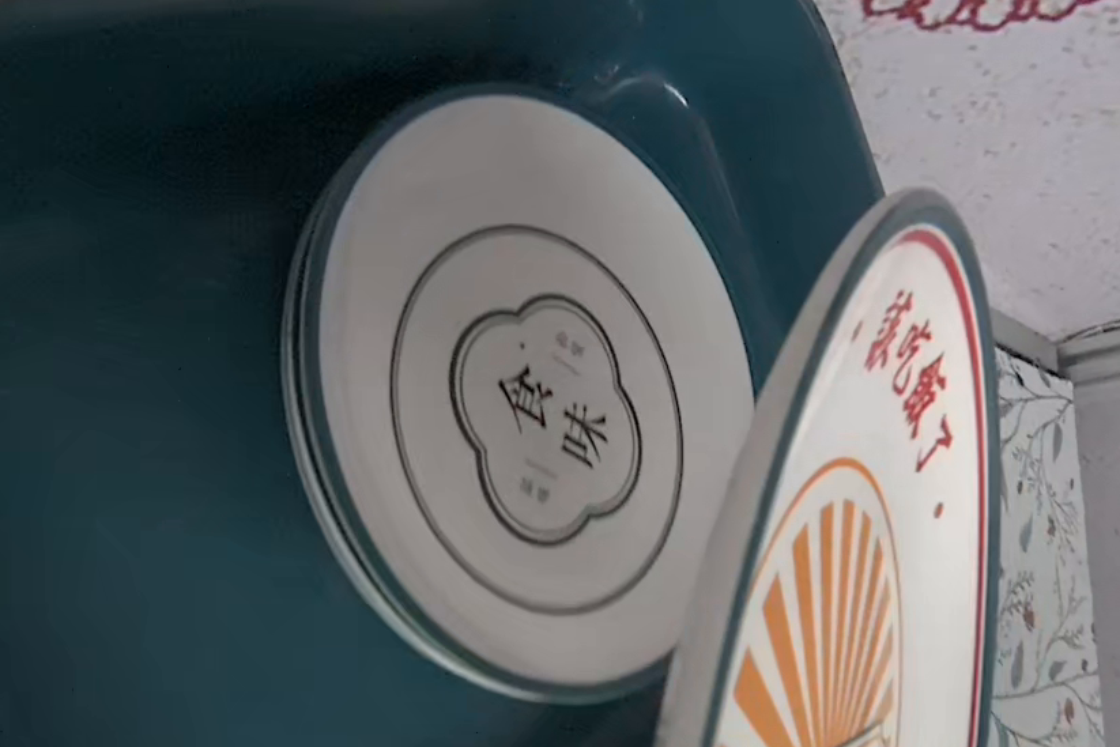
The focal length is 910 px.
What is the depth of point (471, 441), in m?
0.271
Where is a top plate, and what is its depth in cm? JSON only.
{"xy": [520, 357], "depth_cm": 28.9}
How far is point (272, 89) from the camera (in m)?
0.241
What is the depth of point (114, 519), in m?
0.226
